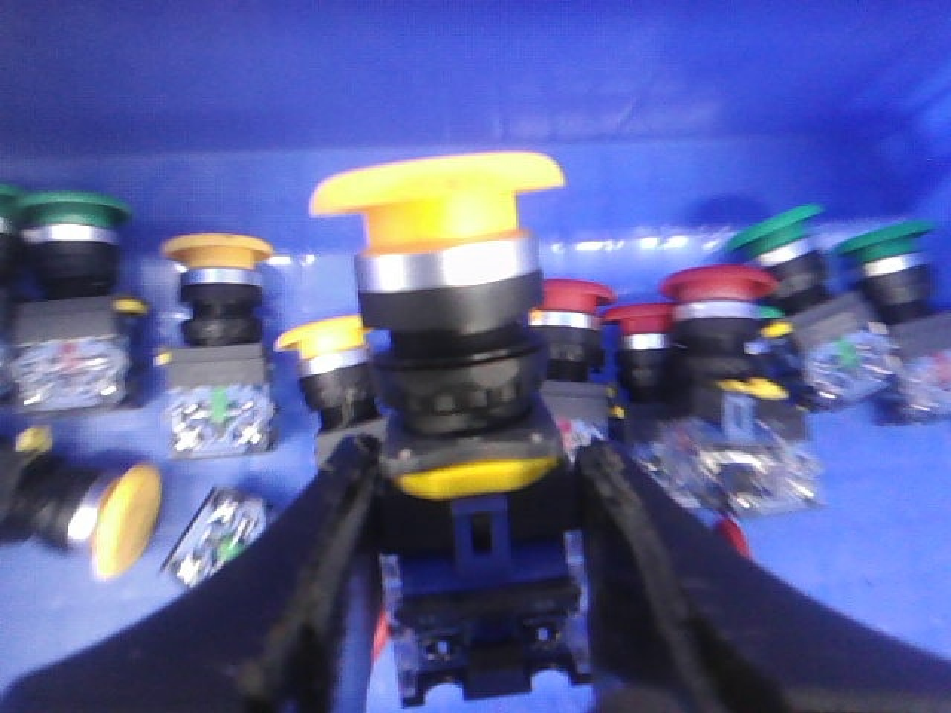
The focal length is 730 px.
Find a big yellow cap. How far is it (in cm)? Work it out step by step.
Position in the image: (427, 204)
Endpoints: (433, 159), (444, 246)
Size in the image = √((444 - 433)² + (246 - 159)²) = 88 px
True size ≈ 1.2 cm
Distance = focal length × true size / size in the image = 730 × 1.2 / 88 = 10.0 cm
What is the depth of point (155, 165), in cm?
28.0
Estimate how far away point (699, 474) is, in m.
0.26
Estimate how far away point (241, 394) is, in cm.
24.7
